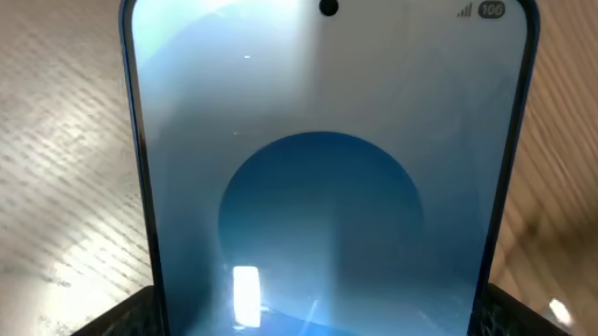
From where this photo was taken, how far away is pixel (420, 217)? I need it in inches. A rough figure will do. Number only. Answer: 3
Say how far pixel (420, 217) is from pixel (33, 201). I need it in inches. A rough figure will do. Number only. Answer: 8
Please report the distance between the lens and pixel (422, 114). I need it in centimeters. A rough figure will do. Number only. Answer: 7
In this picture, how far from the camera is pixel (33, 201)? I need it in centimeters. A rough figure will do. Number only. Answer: 21
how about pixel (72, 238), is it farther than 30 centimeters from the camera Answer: nope
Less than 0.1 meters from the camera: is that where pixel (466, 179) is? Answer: yep
